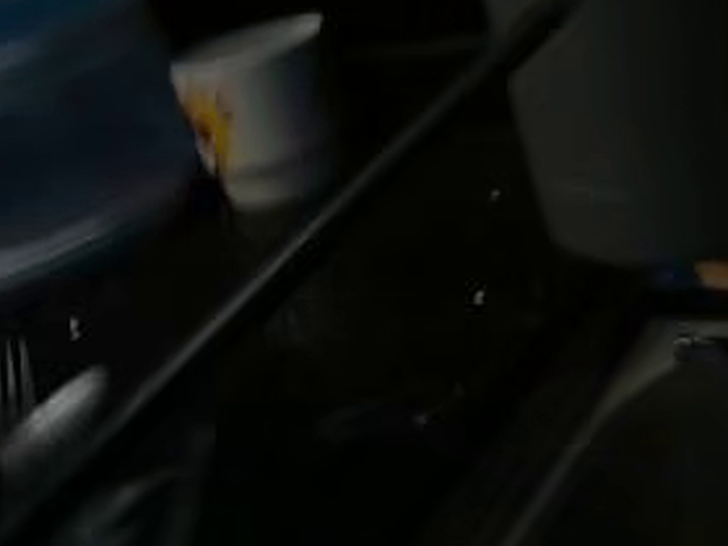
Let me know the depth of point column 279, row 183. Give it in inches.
Around 21.2 inches.
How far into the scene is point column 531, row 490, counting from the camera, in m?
Around 0.321 metres.
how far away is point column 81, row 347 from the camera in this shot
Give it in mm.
Around 451 millimetres.
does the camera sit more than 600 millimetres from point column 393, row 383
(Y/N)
N.
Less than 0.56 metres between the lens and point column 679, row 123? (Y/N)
Y.
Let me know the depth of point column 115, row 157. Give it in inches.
Around 22.4 inches.
